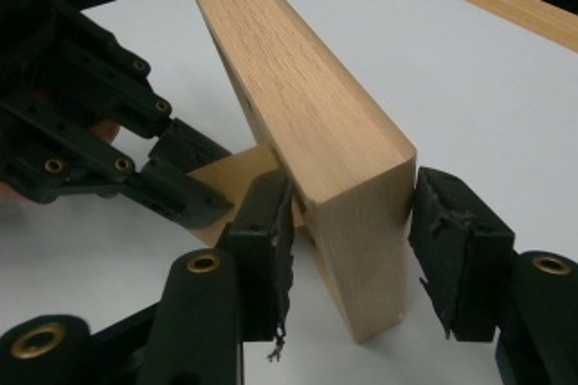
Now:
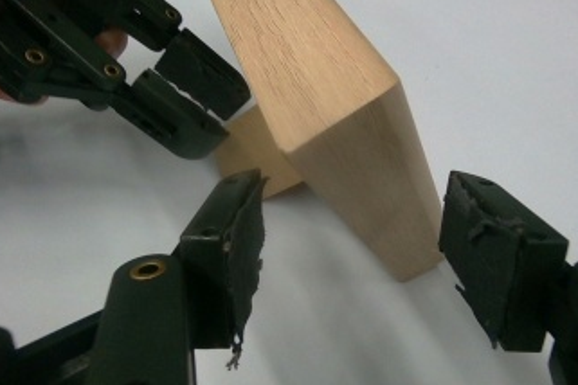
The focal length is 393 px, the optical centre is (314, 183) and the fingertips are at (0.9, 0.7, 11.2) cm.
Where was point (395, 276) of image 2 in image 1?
[356, 338]
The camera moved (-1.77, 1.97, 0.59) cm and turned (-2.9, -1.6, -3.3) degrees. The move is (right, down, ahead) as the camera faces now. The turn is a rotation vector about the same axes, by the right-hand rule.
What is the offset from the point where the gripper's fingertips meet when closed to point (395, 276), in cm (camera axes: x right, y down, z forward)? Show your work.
In image 1: (356, 338)
Lens distortion: small
Without the rotation = (356, 338) rotated by (2.9, 1.6, 3.3) degrees = (358, 318)
Shift in y = 318 - 276 = 42 px
Pixels from centre = 318 - 183 = 135 px
Depth = (focal length · move down - pixels from centre · move ahead) / shift = (393 · 1.97 - 135 · 0.59) / 42 = (774.21 - 79.65) / 42 = 694.56 / 42 = 16.5 cm
Right of the camera = (x - centre x) · depth / focal length = (395 - 314) · 16.5 / 393 = 3.4 cm
Down from the camera = (y - centre y) · depth / focal length = (276 - 183) · 16.5 / 393 = 3.9 cm
Offset = (right, down, depth) - fingertips = (3.4, 3.9, 16.5) - (0.9, 0.7, 11.2) = (2.5, 3.2, 5.3) cm
Between the fingers? no
